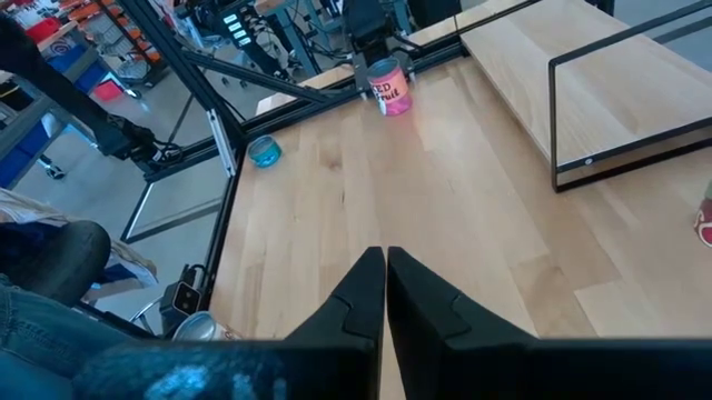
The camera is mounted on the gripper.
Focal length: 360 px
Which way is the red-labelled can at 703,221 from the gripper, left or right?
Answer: right
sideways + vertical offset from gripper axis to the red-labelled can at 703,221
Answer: 31.5 centimetres to the right, 8.4 centimetres down
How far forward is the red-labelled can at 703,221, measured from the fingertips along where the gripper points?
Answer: 20.9 centimetres
